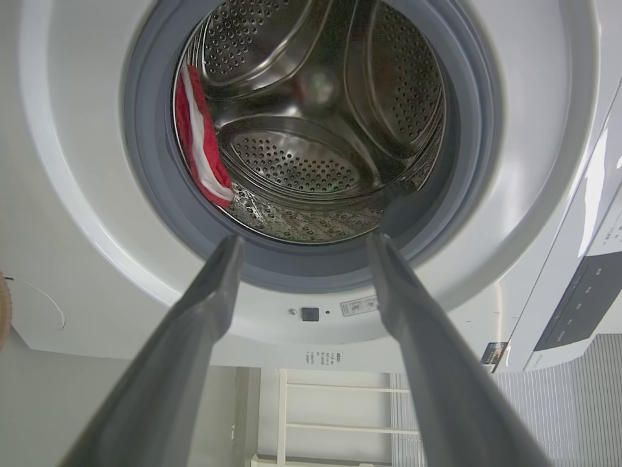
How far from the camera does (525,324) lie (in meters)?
0.385

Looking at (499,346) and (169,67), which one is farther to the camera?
(499,346)

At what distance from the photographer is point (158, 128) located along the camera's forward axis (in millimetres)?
317

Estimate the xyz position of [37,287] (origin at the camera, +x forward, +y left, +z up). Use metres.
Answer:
(0.411, 0.359, -0.070)

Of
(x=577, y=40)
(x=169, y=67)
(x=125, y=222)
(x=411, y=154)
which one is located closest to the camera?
(x=577, y=40)

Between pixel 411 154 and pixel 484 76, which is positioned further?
pixel 411 154

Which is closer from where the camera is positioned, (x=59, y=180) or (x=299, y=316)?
(x=59, y=180)

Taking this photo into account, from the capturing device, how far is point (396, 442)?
7.710 feet

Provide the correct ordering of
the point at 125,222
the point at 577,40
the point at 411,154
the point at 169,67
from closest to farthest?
the point at 577,40 < the point at 169,67 < the point at 125,222 < the point at 411,154

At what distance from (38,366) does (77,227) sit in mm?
380

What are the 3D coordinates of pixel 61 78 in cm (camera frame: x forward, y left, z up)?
(27.9, 22.7, 14.1)

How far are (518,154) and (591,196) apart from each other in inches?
3.20

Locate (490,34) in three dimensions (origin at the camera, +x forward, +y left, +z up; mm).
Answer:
(239, -140, 155)

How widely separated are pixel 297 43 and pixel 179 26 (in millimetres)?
386

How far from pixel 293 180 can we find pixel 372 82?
263 mm

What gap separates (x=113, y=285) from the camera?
1.292 ft

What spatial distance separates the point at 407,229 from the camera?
36.9cm

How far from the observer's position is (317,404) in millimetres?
2336

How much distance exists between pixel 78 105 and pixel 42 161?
68 mm

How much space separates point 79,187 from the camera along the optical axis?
33.7cm

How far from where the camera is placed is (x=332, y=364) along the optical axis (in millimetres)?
446

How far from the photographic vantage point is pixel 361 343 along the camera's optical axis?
41.8 centimetres

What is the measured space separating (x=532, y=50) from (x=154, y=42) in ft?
1.010
